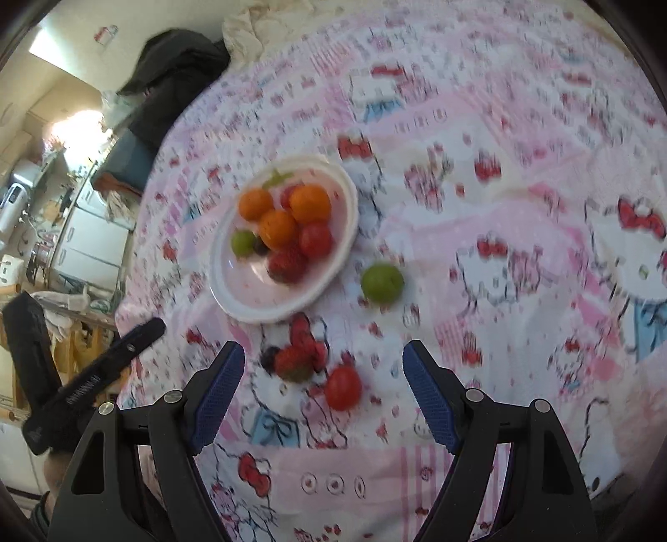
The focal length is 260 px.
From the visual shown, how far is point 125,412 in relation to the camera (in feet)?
0.202

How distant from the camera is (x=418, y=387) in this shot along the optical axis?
9.2 centimetres

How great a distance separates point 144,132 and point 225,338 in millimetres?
638

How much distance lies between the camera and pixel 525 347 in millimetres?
123

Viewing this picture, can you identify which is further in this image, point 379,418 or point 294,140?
point 294,140

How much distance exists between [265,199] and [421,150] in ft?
0.594

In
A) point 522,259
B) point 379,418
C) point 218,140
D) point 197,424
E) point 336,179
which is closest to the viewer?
point 197,424

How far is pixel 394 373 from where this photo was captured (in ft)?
0.573

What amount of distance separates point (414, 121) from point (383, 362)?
0.232 meters

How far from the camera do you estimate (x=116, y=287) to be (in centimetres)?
191.1

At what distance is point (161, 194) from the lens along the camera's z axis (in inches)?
17.11

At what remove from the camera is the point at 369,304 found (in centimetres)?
20.7

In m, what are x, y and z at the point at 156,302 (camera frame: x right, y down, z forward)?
(-0.284, 0.042, 0.373)

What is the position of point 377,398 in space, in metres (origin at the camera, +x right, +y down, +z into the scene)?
(0.040, 0.090, 0.173)

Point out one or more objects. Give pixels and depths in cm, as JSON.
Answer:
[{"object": "dark grape", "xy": [270, 357], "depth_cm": 22.4}, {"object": "green fruit", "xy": [382, 282], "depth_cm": 18.5}, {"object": "white plate", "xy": [234, 304], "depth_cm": 26.1}, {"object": "red tomato", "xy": [343, 388], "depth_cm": 16.8}, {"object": "strawberry", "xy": [294, 364], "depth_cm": 19.5}]

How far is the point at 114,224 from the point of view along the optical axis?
198.8 centimetres

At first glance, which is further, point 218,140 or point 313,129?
point 218,140

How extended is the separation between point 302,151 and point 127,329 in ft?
1.407
